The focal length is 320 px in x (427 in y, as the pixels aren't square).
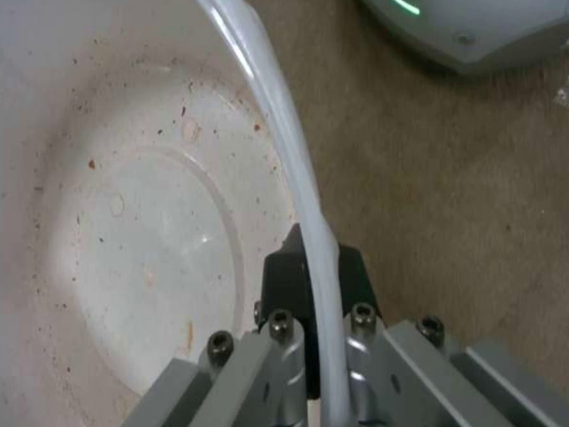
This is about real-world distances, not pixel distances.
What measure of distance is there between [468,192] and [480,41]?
23.8 centimetres

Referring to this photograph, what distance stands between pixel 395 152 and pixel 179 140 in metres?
0.581

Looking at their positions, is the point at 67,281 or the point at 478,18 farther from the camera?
the point at 478,18

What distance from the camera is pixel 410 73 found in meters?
0.661

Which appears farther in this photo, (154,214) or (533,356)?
(533,356)

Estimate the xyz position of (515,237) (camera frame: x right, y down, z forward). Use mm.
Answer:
(452, 35, 615)

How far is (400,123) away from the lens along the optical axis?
2.211 feet

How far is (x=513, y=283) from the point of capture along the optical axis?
0.619 m

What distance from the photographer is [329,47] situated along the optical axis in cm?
71.7

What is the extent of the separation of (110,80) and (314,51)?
617mm

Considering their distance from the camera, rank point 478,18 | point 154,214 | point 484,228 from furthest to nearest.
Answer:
point 484,228 > point 478,18 > point 154,214

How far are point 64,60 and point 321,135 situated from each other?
1.994 feet

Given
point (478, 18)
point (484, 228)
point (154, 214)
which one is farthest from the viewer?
point (484, 228)

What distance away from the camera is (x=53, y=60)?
0.172 meters

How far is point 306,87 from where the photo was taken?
74.5 cm

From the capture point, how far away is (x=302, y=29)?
73.7 centimetres

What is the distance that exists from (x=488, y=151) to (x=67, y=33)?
2.267ft

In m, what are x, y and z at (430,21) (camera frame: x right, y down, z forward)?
(0.232, -0.229, 0.499)

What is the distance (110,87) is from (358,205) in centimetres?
60.1

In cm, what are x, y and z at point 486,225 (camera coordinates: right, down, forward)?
(40.5, 1.9, 63.0)

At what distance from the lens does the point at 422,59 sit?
65.1 cm

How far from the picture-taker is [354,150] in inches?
28.00
